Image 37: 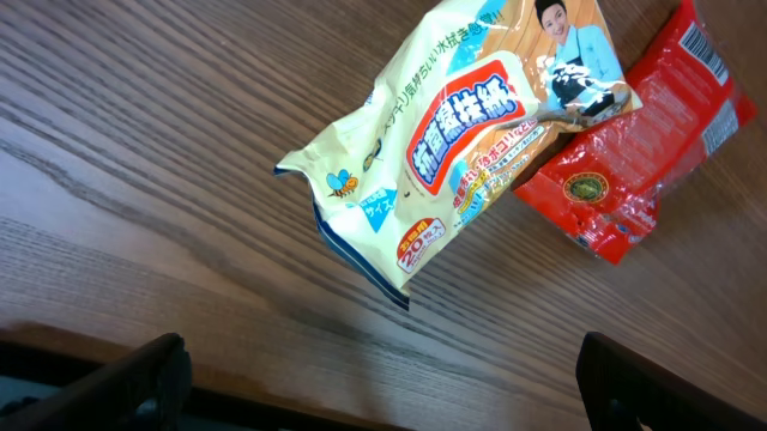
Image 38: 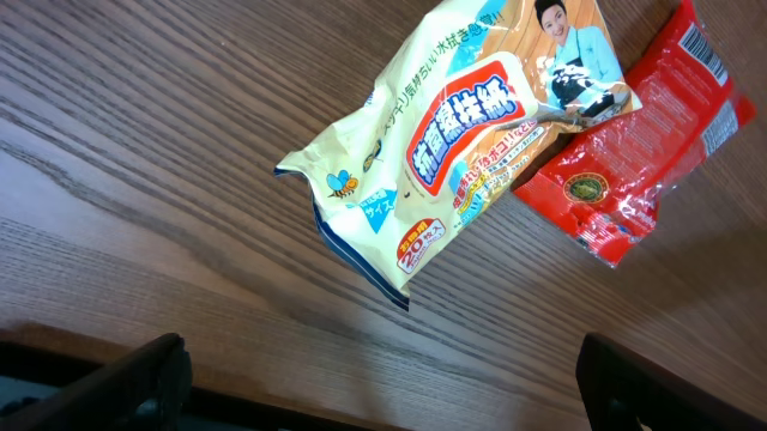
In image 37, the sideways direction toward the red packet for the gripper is right.
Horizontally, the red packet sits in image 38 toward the right.
